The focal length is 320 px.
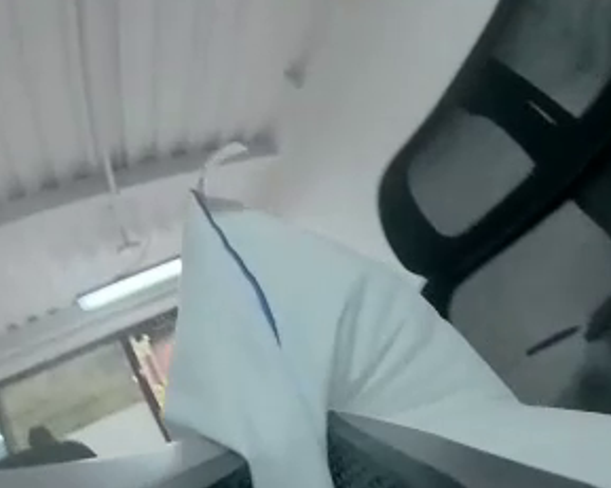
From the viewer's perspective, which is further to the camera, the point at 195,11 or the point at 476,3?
the point at 195,11

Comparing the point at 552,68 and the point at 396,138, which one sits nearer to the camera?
the point at 552,68

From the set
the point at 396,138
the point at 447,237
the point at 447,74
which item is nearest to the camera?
the point at 447,237

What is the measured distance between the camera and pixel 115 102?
171.3cm

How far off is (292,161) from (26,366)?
11.230 feet

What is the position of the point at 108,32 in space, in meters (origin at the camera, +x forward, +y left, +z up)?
(1.377, 1.030, 1.122)

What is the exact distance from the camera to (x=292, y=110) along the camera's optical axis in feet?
7.922

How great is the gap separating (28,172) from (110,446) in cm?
260.8

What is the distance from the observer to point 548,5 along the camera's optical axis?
0.185 m

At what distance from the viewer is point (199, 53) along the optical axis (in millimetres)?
1796

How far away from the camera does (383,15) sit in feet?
5.021

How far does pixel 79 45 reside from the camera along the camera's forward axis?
131.9 centimetres

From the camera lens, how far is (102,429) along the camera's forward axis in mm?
2585

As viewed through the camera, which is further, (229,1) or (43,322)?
(43,322)

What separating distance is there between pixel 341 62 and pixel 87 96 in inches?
60.20

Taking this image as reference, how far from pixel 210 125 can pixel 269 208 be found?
1102 mm

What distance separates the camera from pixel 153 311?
3.367m

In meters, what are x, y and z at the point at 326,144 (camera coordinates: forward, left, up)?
(2.238, -0.148, 0.713)

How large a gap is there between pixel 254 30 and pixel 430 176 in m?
2.074

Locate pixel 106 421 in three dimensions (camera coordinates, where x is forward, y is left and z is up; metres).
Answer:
(2.648, 2.026, -1.757)

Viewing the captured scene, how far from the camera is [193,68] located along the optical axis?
1.851 m

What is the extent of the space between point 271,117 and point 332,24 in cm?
94.2

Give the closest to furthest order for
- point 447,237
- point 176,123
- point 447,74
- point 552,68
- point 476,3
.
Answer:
point 552,68, point 447,237, point 476,3, point 447,74, point 176,123
